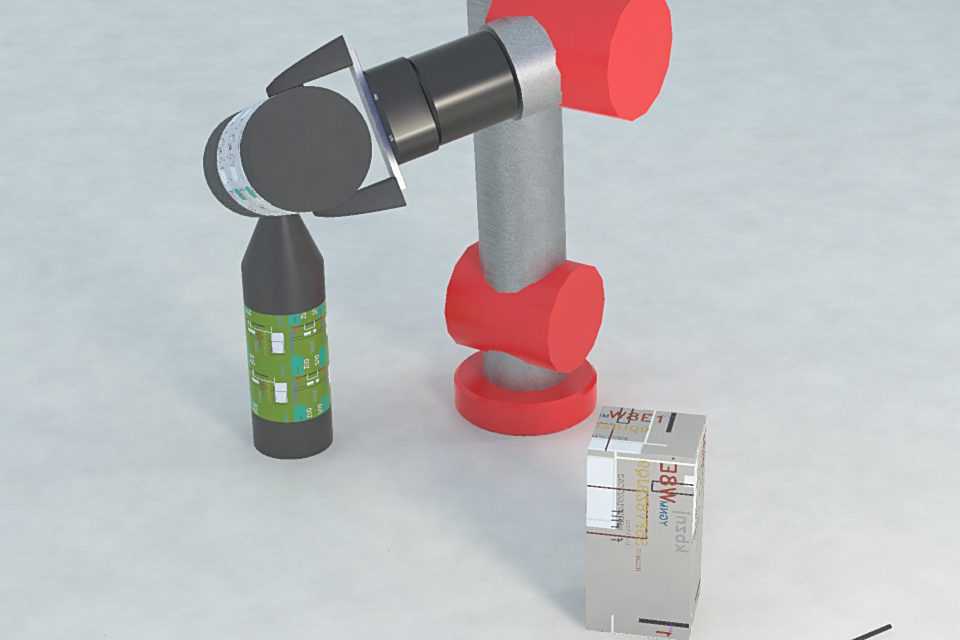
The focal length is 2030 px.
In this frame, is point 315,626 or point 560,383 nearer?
point 315,626

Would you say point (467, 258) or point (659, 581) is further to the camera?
point (467, 258)

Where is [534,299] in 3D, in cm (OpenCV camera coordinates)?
(5.1, -1.9, 189.4)

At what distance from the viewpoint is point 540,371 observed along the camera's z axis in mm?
1944

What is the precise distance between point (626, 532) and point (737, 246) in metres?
0.805

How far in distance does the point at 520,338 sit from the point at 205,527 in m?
0.343

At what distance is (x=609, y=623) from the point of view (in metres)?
1.641

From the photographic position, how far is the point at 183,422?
77.92 inches

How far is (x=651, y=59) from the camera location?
5.350 feet

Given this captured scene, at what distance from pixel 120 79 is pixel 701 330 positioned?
3.701 feet

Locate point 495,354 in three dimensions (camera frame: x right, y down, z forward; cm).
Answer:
(1.5, 3.3, 194.9)

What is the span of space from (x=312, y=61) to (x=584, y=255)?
31.58 inches

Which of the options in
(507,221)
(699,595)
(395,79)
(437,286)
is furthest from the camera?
(437,286)

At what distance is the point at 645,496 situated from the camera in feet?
5.194

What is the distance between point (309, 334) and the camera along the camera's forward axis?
73.33 inches

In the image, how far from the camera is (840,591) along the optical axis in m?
1.696

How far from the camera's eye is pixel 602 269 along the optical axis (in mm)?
2291
